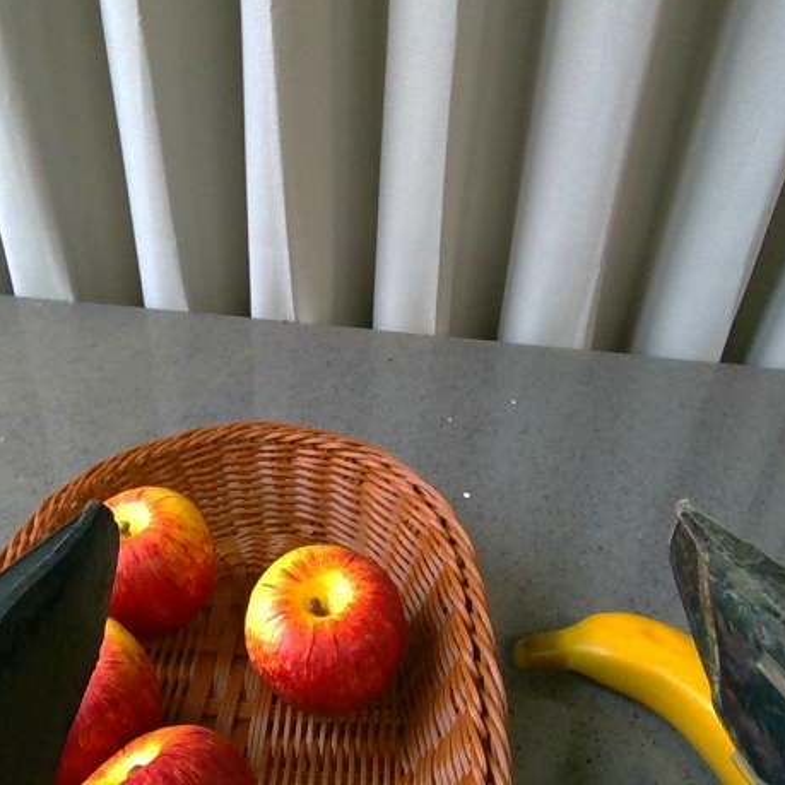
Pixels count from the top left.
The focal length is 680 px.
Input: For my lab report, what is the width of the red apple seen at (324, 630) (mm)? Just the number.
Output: 71
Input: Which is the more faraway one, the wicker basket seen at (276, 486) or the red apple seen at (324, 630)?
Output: wicker basket
